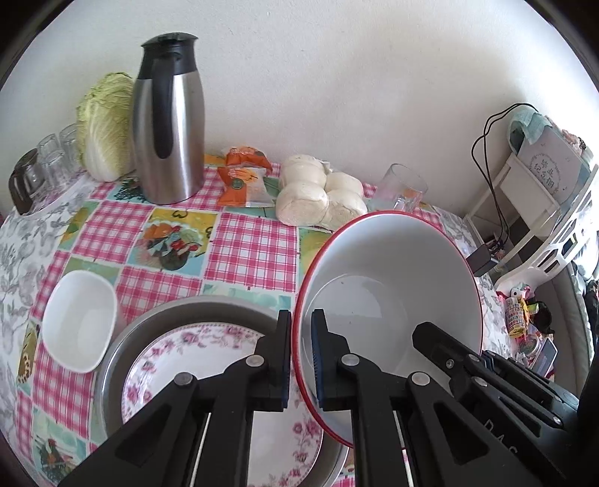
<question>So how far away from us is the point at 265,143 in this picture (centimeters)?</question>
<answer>about 46.6 centimeters</answer>
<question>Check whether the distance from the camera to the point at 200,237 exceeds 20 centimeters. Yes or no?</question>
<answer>yes</answer>
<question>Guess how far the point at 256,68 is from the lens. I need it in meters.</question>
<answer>about 0.325 meters</answer>
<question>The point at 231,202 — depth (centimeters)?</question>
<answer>about 34.2 centimeters</answer>
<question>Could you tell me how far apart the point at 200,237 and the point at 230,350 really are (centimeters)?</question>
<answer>about 18.1 centimeters</answer>
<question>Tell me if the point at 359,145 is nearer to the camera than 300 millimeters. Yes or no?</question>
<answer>no</answer>
